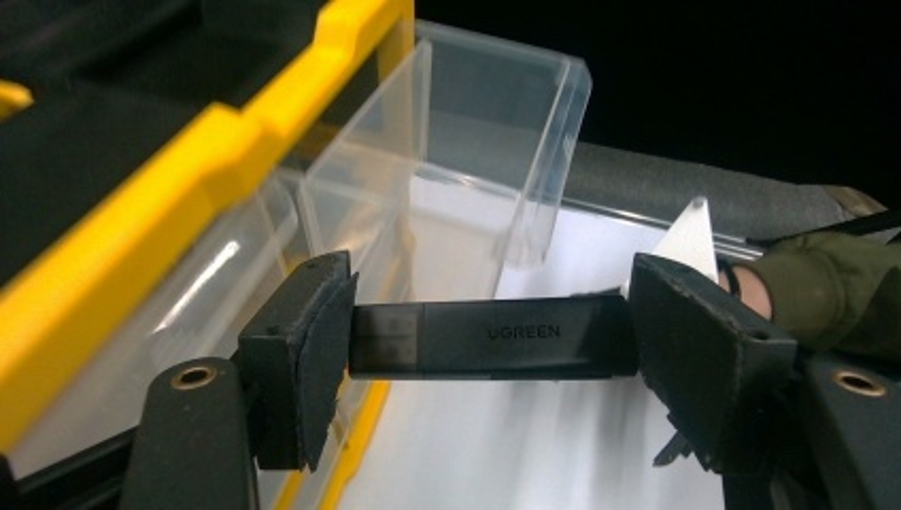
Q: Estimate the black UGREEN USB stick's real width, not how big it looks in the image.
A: 14 mm
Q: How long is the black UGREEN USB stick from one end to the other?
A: 52 mm
